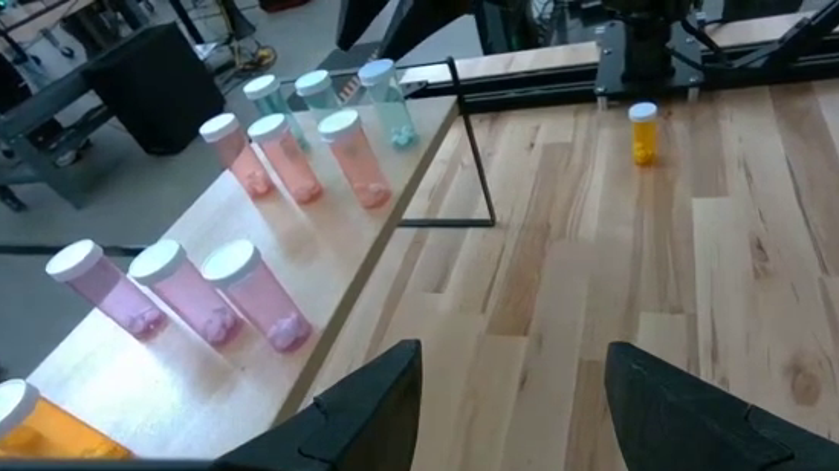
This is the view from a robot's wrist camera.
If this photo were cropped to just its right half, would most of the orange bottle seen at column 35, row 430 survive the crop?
No.
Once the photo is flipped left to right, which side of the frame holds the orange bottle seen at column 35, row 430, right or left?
Right.
